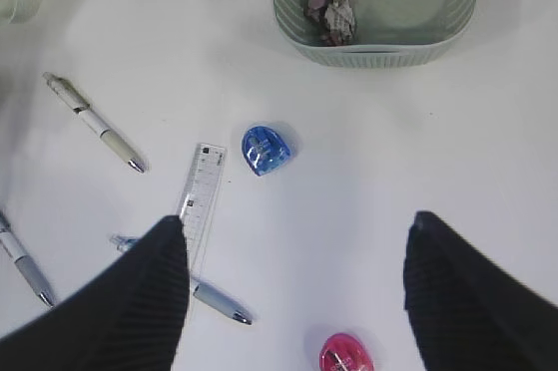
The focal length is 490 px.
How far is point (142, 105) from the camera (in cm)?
47.5
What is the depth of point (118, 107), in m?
0.48
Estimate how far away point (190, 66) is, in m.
0.47
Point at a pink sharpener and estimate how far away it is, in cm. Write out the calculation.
Location: (345, 360)
Endpoints: (319, 358), (369, 358)
Size in the image = 369 - 319 = 50 px
True size ≈ 3.9 cm
Distance from the camera = focal length * true size / size in the image = 490 * 3.9 / 50 = 38.2 cm
